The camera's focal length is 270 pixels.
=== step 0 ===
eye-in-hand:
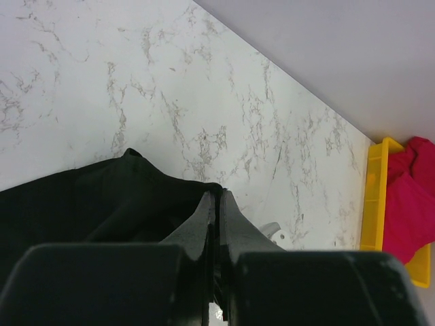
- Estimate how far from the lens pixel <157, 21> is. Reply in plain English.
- Pixel <157, 21> sits about 0.51 m away.
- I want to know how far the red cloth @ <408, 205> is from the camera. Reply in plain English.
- 0.70 m.
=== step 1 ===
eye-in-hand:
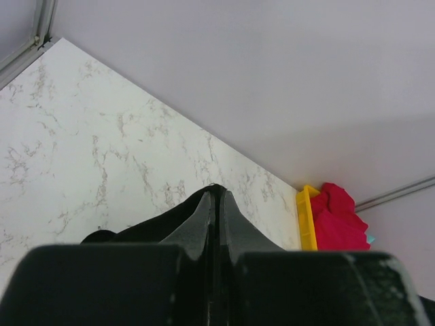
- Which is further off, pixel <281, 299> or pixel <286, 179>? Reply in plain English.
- I think pixel <286, 179>.
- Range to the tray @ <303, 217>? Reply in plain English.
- Looks like 0.94 m.
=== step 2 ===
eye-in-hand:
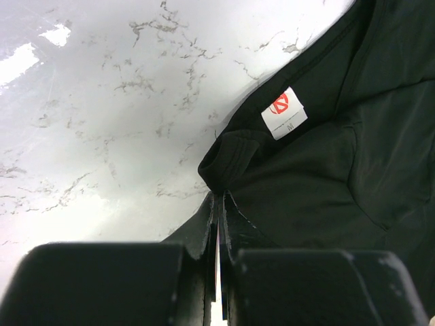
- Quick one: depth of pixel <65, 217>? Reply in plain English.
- Roughly 0.15 m from the viewpoint.
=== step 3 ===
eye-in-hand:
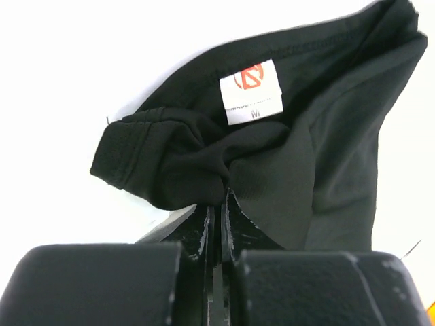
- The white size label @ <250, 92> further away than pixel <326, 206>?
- No
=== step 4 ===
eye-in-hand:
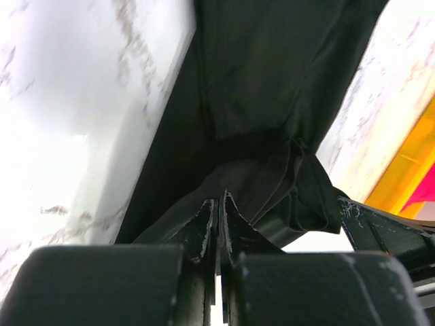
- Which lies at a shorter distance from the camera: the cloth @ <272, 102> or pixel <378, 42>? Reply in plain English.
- I'd say the cloth @ <272, 102>.
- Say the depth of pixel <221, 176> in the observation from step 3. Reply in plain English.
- Roughly 0.13 m from the viewpoint.
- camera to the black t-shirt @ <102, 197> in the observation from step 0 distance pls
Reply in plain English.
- About 0.39 m.
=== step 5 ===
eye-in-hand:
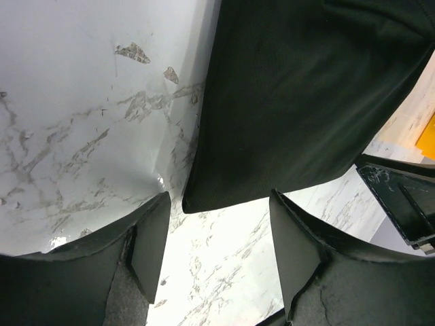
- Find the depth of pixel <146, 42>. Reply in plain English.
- I'd estimate 0.11 m.
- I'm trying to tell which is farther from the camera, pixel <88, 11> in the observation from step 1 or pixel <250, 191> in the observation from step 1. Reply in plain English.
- Probably pixel <250, 191> in the observation from step 1.
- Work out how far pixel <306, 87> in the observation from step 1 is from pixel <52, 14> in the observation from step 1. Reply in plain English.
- They're about 0.66 m apart.
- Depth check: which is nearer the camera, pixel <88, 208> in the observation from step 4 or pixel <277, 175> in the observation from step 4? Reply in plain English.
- Pixel <88, 208> in the observation from step 4 is nearer the lens.
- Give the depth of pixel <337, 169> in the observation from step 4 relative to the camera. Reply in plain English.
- About 0.40 m from the camera.
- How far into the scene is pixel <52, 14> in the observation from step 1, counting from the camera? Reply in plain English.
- Depth: 0.64 m.
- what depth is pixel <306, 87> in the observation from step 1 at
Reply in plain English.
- The camera is 0.71 m from pixel <306, 87> in the observation from step 1.
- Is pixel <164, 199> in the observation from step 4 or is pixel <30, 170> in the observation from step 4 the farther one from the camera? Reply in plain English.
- I'd go with pixel <164, 199> in the observation from step 4.
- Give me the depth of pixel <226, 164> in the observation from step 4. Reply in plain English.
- Estimated at 0.23 m.
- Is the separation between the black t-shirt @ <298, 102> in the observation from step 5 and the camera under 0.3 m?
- Yes
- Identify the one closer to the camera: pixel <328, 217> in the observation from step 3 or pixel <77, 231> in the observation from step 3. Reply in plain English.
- The closer one is pixel <77, 231> in the observation from step 3.
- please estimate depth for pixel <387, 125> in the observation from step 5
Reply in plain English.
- Approximately 0.35 m.
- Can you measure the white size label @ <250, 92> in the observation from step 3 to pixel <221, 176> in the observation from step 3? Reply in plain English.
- Straight line: 0.04 m.
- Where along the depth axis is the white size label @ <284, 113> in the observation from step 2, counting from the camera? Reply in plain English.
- It's 0.18 m away.
